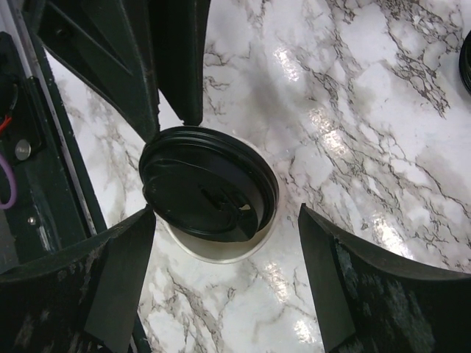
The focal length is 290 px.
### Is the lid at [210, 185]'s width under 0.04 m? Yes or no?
No.

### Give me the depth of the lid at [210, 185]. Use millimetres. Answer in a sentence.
The distance from the camera to the lid at [210, 185] is 158 mm.

